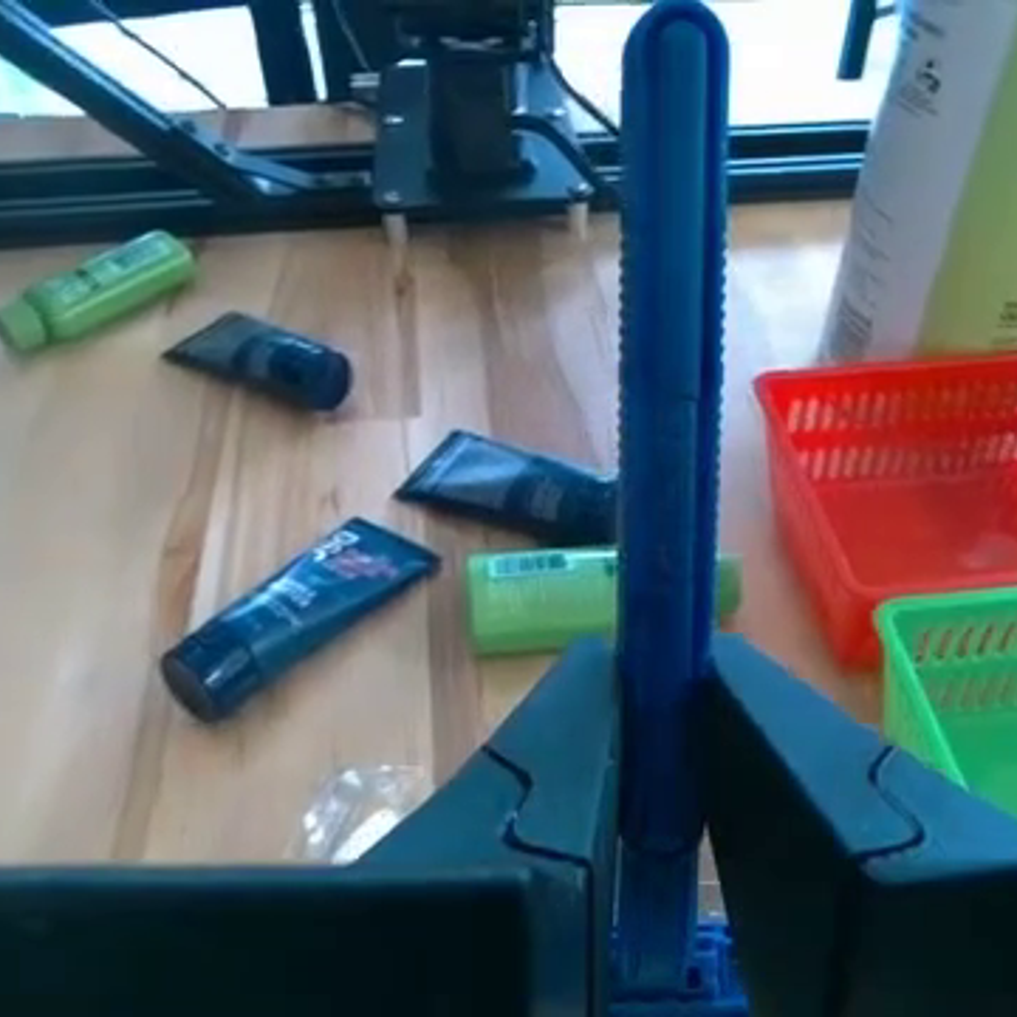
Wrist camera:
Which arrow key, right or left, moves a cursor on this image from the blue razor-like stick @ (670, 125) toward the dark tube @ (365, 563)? Left.
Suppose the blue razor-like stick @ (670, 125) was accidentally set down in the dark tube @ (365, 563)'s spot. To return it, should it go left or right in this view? Right.
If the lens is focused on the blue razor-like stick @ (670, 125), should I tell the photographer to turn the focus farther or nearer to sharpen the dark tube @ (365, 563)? Farther.
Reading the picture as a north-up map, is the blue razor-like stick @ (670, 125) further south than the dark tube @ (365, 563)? No.
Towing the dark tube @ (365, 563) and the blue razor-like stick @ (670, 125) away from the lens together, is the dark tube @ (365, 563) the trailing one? No.
